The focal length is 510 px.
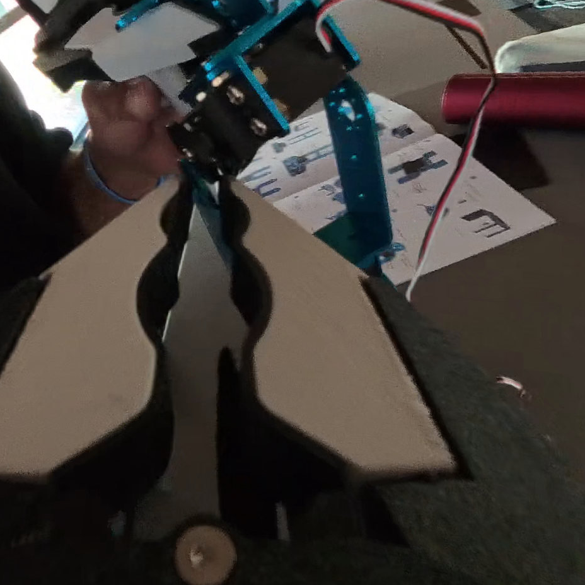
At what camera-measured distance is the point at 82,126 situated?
113.54 inches

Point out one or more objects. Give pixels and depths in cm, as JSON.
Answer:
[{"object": "red tube", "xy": [536, 101], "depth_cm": 57.3}, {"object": "open instruction booklet", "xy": [411, 190], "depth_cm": 59.2}, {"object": "black servo", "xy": [234, 111], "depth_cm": 12.9}]

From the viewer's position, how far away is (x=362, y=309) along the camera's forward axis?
3.61 inches

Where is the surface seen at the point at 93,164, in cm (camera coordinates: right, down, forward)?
(-13.4, -8.7, 31.9)

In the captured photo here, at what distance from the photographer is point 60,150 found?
406 mm

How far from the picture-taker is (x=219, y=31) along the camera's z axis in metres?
0.143

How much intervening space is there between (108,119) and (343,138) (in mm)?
167

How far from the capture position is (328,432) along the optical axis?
0.072 m

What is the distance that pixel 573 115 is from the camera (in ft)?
1.843

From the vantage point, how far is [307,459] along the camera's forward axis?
71mm

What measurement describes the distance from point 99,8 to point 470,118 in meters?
0.516

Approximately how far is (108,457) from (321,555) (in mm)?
29

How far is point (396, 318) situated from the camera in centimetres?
9.1

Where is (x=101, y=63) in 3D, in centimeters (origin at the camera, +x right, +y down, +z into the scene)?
(-7.5, -9.0, 18.0)
